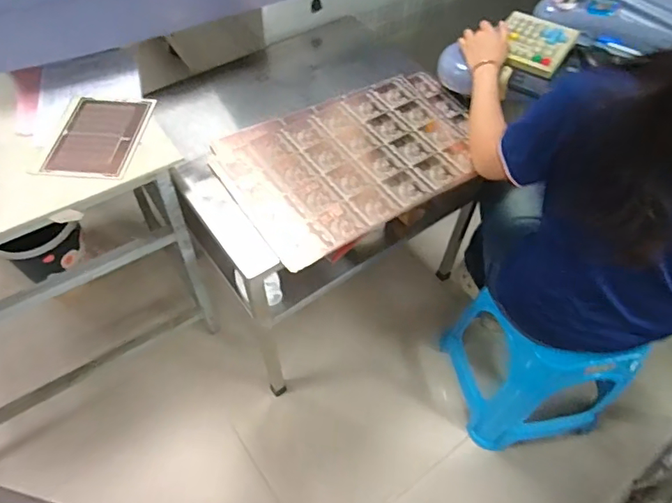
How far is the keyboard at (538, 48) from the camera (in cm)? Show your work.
Opposite edges: (505, 20), (575, 43)
Physical size ≈ 16.4 cm
Apparent size = √((575 − 505)² + (43 − 20)²) = 74 px
Focal length ≈ 490 px
Distance = focal length × physical size / apparent size = 490 × 16.4 / 74 = 108.6 cm
